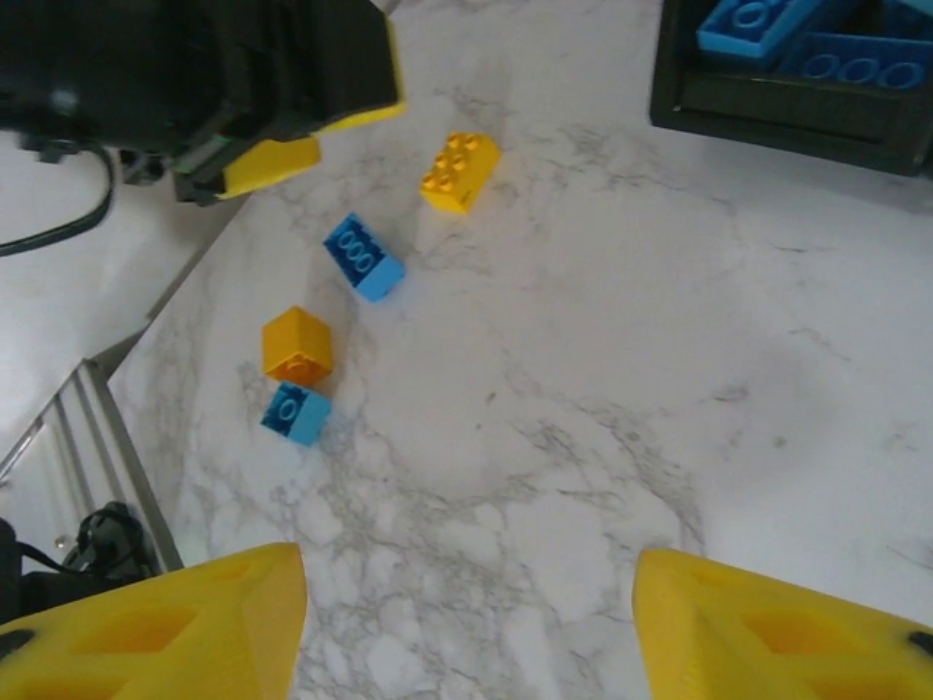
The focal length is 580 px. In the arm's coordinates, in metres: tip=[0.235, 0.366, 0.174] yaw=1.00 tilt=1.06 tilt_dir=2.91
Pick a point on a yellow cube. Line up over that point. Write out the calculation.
Yellow cube: at (296, 346)
Where the gripper would land: (690, 642)
Error right in the picture ≈ -0.195 m
Error up in the picture ≈ 0.167 m
Picture right, in the arm's axes = (cos(yaw), sin(yaw)) = (cos(1.00), sin(1.00)) = (0.540, 0.841)
Picture up, in the arm's axes = (-sin(yaw), cos(yaw)) = (-0.841, 0.540)
Move = error right * picture right + error up * picture up = -0.195 * (0.540, 0.841) + 0.167 * (-0.841, 0.540) = (-0.246, -0.074) m
Goal = tip + move = (0.235, 0.366) + (-0.246, -0.074) = (-0.011, 0.292) m
Distance to move = sqrt((-0.246)^2 + (-0.074)^2) = 0.257 m
Lined up before moving (within 0.02 m)? 0.257 >= 0.02, so no
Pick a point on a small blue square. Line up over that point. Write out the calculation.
Small blue square: at (296, 414)
Where the gripper would land: (690, 642)
Error right in the picture ≈ -0.199 m
Error up in the picture ≈ 0.127 m
Picture right, in the arm's axes = (cos(yaw), sin(yaw)) = (cos(1.00), sin(1.00)) = (0.540, 0.841)
Picture up, in the arm's axes = (-sin(yaw), cos(yaw)) = (-0.841, 0.540)
Move = error right * picture right + error up * picture up = -0.199 * (0.540, 0.841) + 0.127 * (-0.841, 0.540) = (-0.214, -0.099) m
Goal = tip + move = (0.235, 0.366) + (-0.214, -0.099) = (0.021, 0.267) m
Distance to move = sqrt((-0.214)^2 + (-0.099)^2) = 0.236 m
Lined up before moving (within 0.02 m)? 0.236 >= 0.02, so no
